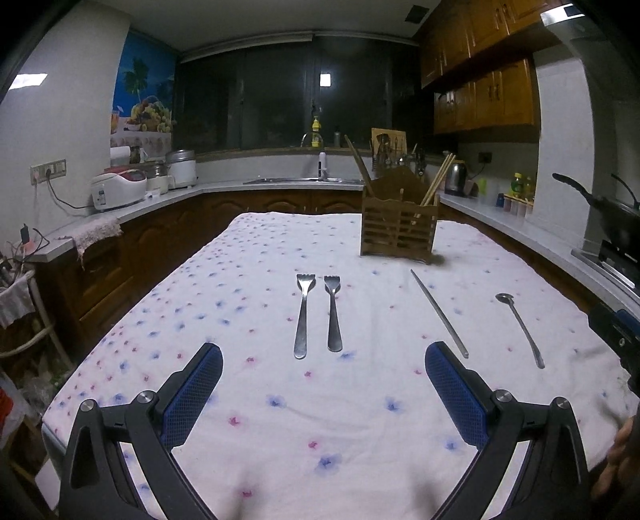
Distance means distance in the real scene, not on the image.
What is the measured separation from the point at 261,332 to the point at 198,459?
0.158 meters

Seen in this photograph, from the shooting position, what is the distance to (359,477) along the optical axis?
0.120 meters

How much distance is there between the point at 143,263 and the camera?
2.810ft

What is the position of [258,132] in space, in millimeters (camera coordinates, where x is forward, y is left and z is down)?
(1834, 529, -1140)

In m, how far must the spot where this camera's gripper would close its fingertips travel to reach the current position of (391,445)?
0.101

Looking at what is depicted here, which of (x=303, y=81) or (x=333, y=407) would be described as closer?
(x=333, y=407)

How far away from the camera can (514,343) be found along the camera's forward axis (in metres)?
0.220

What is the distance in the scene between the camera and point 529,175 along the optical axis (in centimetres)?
105.4

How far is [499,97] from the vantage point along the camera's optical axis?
86.7cm

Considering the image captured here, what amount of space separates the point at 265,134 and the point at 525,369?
2.164m

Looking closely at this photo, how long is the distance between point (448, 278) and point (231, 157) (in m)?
1.957

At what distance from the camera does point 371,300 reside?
0.329m

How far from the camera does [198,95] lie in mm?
1713

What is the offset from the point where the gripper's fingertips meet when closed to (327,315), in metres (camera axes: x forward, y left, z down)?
(0.167, -0.006, 0.019)

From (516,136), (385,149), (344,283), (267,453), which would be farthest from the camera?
(385,149)

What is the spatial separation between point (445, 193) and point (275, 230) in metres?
1.391

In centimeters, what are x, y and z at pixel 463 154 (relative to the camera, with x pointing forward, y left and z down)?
(168.8, -116.4, -94.9)

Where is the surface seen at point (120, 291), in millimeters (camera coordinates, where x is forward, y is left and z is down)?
(719, 748, 77)

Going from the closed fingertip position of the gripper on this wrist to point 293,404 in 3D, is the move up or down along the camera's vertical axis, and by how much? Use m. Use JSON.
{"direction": "down", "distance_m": 0.071}

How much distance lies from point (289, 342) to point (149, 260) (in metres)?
0.954

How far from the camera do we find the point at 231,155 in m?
1.807

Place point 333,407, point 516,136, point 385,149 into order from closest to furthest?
point 333,407 < point 516,136 < point 385,149

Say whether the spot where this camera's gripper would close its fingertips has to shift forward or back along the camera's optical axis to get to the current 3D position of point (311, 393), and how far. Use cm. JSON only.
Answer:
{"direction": "forward", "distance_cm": 6.0}

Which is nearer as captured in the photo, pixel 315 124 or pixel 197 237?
pixel 197 237

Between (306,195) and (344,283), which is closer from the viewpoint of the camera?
(344,283)

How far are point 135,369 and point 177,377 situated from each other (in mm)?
195

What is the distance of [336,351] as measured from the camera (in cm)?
24.0
